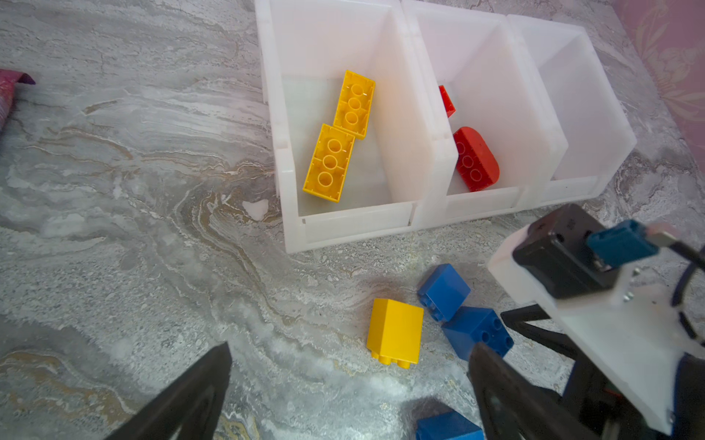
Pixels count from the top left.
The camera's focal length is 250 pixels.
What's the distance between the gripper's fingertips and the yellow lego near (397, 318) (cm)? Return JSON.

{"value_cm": 10.8}

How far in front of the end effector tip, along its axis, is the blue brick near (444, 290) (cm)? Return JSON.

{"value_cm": 11.2}

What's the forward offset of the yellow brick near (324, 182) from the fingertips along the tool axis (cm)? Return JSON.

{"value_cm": 14.8}

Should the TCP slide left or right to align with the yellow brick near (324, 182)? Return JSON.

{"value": "left"}

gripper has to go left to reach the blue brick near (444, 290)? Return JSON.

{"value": false}

